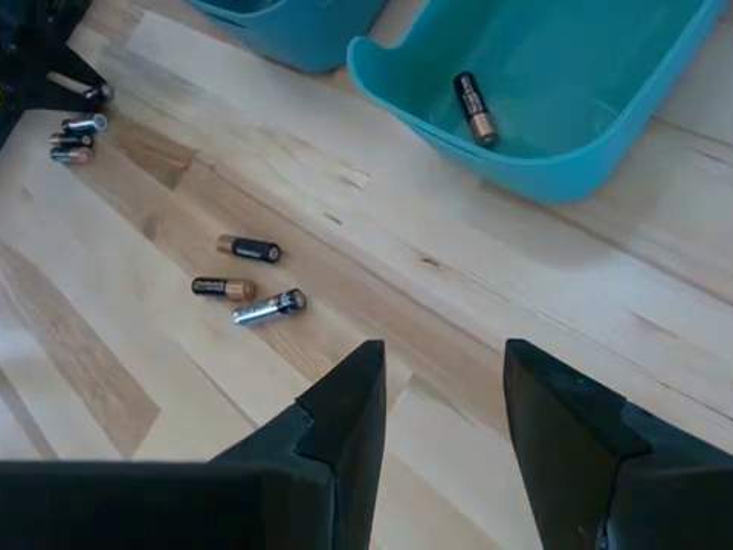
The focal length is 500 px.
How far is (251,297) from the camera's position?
1.139 feet

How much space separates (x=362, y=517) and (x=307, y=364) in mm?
238

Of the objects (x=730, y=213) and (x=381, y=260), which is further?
(x=381, y=260)

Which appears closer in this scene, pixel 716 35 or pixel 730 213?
pixel 730 213

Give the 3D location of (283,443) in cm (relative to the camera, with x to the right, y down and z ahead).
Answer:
(-1.1, 2.2, 6.4)

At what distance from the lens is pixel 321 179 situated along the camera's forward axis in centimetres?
34.9

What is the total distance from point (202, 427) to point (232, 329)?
0.068m

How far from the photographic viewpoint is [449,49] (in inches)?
11.87

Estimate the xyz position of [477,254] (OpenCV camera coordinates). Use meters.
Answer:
(0.063, -0.012, 0.282)

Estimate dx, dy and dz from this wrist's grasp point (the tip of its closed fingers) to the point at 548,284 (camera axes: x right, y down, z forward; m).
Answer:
(0.080, -0.014, 0.150)

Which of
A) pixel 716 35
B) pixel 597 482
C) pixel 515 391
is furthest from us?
pixel 716 35

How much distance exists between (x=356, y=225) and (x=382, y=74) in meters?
0.095

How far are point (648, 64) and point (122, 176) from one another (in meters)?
0.419

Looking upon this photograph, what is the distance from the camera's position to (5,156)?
1.874 feet

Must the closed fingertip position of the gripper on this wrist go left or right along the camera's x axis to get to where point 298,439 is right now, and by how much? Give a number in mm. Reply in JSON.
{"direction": "left", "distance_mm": 25}

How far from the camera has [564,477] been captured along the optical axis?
0.239 ft

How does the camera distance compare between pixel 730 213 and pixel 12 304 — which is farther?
pixel 12 304

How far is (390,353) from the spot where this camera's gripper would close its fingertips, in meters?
0.184

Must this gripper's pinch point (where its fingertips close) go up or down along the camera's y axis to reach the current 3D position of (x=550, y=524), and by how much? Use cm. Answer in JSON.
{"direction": "down", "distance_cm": 2.1}

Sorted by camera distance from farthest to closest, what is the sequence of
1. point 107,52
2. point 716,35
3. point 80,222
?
point 107,52 > point 80,222 > point 716,35

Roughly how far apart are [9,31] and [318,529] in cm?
51.9

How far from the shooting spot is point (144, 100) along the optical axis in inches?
18.66

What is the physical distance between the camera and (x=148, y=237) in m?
0.419

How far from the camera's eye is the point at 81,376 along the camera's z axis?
1.353 ft

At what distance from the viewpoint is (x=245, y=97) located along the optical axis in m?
0.410

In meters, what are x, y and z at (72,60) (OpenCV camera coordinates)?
(-0.272, -0.199, 0.477)

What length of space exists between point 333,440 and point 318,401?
1.3 centimetres
